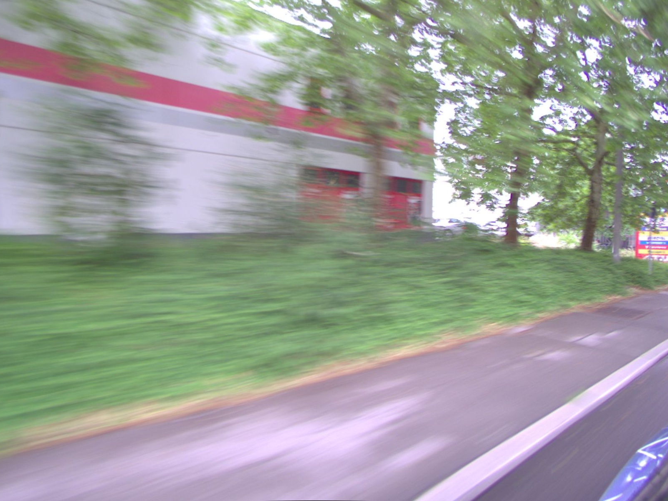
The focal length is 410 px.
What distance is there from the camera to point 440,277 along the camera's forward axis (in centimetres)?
727

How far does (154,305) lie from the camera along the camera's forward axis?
4084 millimetres

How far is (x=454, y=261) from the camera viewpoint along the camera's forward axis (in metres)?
7.43

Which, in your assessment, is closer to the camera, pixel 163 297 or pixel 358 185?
pixel 163 297

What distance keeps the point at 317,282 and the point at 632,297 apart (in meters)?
10.1

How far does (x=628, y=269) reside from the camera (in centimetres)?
1439

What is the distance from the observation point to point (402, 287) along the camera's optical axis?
627 cm

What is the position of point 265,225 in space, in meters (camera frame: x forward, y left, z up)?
(5.62, 0.94, 0.33)

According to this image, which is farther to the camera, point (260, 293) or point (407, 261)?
point (407, 261)

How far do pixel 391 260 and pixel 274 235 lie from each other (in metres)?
1.88

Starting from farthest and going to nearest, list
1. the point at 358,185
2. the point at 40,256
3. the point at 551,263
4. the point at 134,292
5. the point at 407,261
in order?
1. the point at 551,263
2. the point at 358,185
3. the point at 407,261
4. the point at 40,256
5. the point at 134,292

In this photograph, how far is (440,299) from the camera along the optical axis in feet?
21.3

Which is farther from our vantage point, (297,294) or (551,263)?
(551,263)

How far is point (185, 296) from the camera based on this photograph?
4382mm

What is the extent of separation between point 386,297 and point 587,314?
503 centimetres

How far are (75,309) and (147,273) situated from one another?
1.46m

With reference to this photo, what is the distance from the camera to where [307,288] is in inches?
186

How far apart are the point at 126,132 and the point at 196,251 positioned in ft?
5.76

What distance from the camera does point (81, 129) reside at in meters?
5.41

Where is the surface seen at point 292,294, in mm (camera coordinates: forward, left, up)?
(4232, 432, -440)

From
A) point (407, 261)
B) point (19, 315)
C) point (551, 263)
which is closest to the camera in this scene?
point (19, 315)

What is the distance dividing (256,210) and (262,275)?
1623 millimetres

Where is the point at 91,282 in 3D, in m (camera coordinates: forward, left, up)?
(5.24, 3.13, -0.40)
